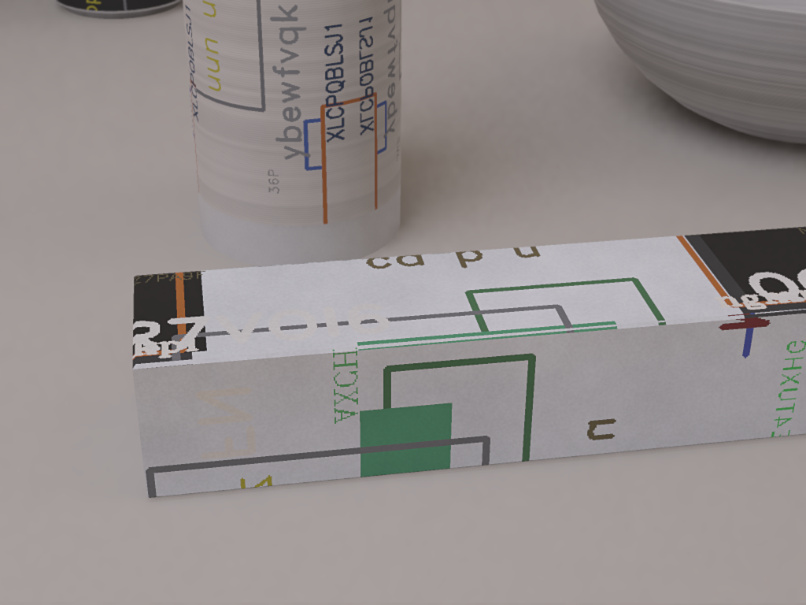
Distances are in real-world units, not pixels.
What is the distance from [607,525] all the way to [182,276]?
0.398 ft

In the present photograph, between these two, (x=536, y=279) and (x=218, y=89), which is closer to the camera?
(x=536, y=279)

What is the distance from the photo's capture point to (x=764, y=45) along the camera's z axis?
44.6 centimetres

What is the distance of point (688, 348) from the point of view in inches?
12.73

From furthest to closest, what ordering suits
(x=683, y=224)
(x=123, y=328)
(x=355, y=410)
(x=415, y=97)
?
(x=415, y=97)
(x=683, y=224)
(x=123, y=328)
(x=355, y=410)

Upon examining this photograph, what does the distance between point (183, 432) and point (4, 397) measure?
72mm

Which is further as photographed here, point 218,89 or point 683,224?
point 683,224

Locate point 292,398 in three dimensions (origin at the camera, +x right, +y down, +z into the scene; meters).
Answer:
(-0.026, 0.022, 0.311)

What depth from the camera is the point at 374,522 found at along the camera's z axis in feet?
1.02

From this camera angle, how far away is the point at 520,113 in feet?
1.75

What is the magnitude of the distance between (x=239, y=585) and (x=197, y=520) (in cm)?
2.5

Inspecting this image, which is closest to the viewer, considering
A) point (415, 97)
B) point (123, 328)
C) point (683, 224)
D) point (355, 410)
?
point (355, 410)

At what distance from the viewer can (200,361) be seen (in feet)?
0.99

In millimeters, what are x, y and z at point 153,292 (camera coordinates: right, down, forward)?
(-61, -2, 329)

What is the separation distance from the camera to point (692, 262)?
0.34m

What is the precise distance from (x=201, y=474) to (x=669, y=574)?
11.1 centimetres

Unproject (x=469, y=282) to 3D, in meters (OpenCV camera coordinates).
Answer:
(0.017, -0.005, 0.335)

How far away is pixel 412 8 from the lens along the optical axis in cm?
65.0

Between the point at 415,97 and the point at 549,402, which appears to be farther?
the point at 415,97

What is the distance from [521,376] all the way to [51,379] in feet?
0.43

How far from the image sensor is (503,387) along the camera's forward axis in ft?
1.05

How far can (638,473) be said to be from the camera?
1.080 feet

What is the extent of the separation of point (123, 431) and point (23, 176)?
0.552 ft
